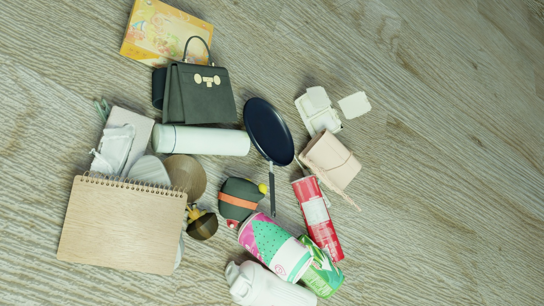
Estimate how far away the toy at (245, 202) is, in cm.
90.9
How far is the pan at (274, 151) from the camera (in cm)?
97.2
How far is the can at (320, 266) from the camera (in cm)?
94.7
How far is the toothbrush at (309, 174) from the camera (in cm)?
108.6
